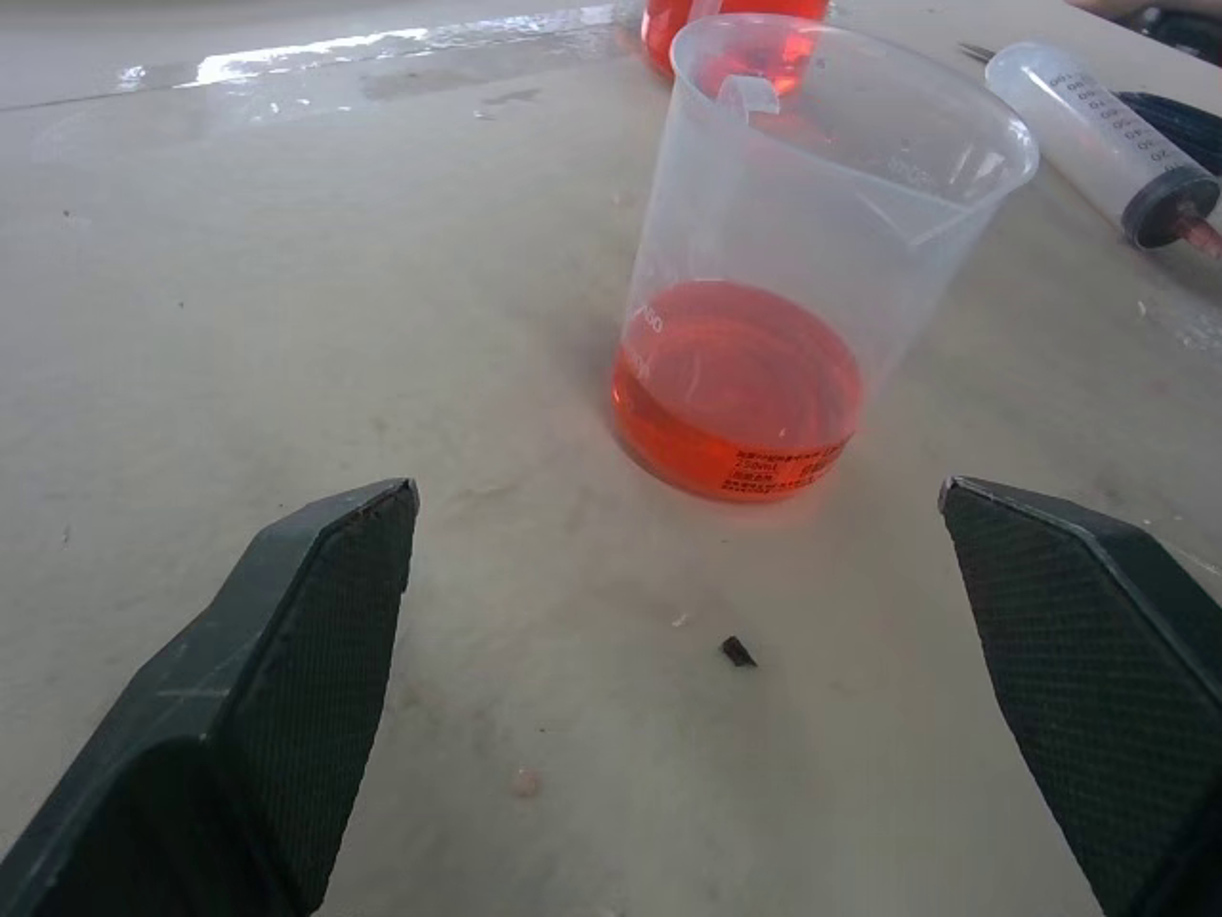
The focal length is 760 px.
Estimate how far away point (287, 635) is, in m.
0.064
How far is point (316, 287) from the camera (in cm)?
18.0
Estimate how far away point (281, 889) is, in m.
0.062
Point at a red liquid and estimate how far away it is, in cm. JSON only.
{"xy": [715, 425], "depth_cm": 15.2}
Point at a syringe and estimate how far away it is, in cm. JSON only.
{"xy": [1138, 180], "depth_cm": 29.7}
